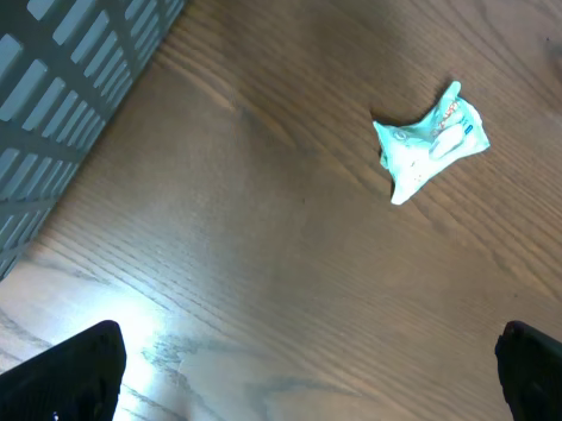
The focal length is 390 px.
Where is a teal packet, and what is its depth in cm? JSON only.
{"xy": [425, 145], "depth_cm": 36.1}
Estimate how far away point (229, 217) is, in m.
0.35
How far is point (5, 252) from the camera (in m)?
0.26
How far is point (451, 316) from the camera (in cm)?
40.4
